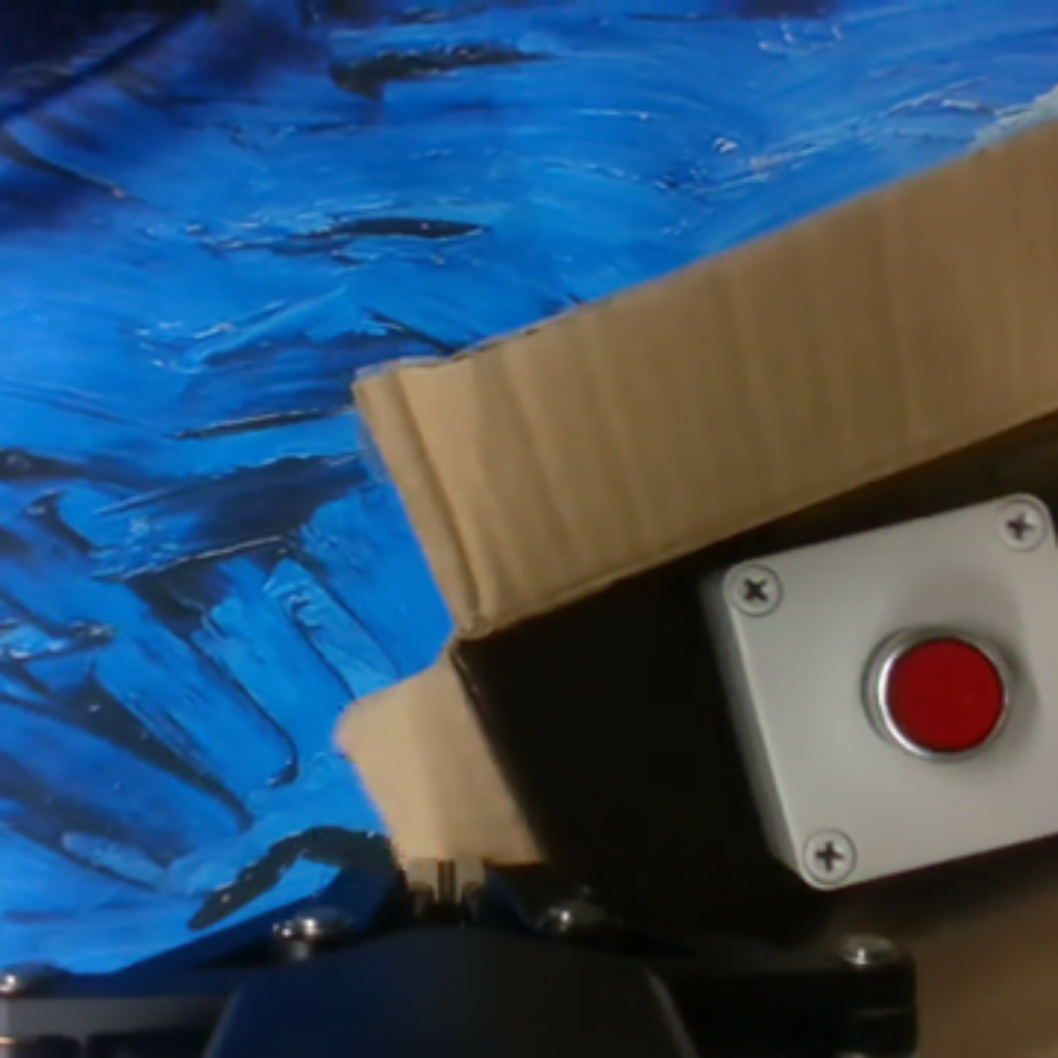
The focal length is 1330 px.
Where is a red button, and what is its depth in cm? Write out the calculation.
Position in the image: (941, 697)
Opposite edges: (883, 696), (1003, 696)
Size in the image = 1003 - 883 = 120 px
Physical size: about 2.4 cm
Depth = focal length * physical size / size in the image = 1330 * 2.4 / 120 = 26.6 cm
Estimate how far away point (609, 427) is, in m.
0.23
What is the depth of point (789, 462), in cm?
23.6
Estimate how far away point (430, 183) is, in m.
0.39
